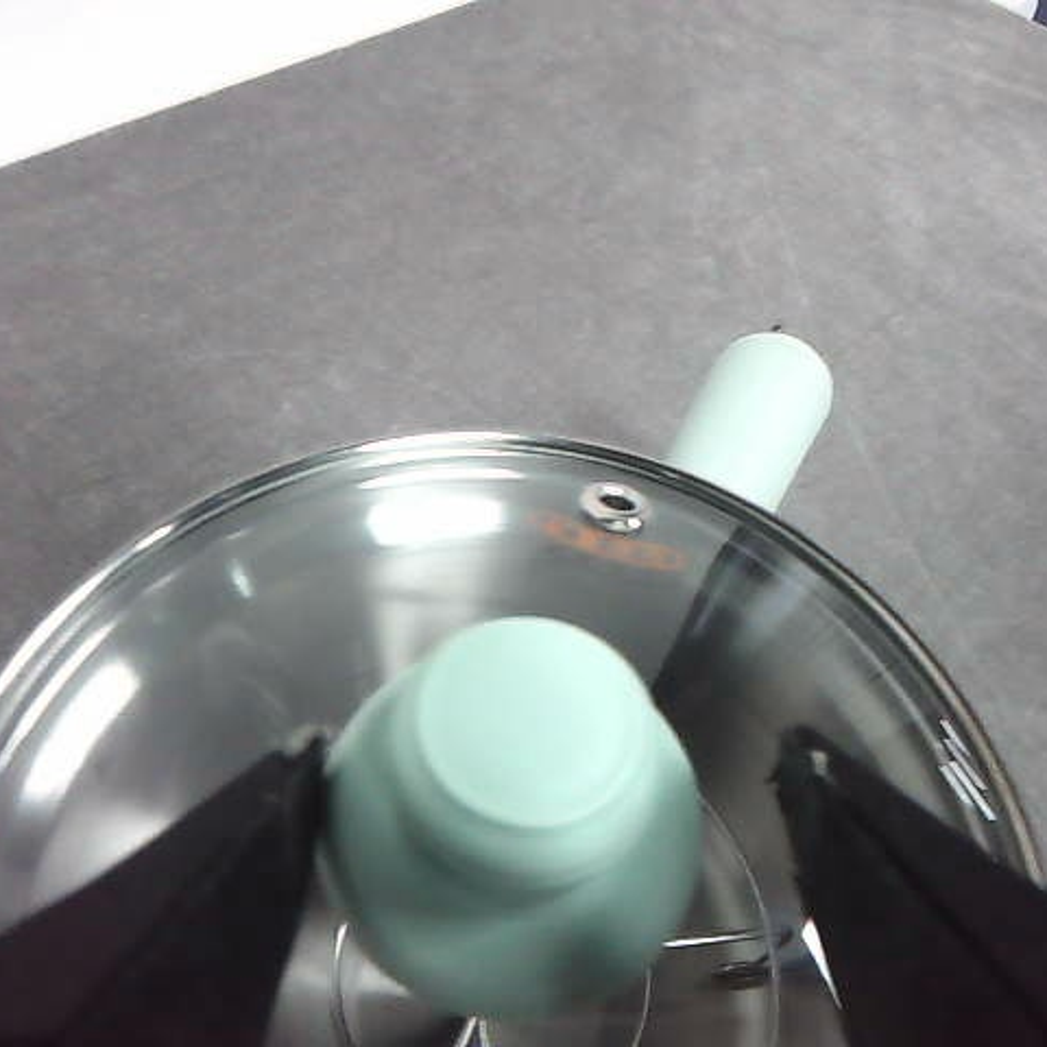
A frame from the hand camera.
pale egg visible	no
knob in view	yes
